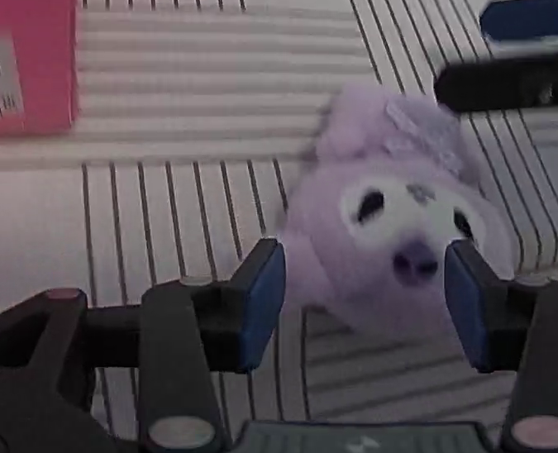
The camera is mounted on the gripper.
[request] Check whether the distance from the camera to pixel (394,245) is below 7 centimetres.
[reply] nope
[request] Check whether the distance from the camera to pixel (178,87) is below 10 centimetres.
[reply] nope
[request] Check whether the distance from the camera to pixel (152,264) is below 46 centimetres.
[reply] yep
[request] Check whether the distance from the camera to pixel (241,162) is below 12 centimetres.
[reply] nope
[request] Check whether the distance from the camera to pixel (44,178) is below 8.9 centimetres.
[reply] nope
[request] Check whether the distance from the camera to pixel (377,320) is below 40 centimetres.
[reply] yep
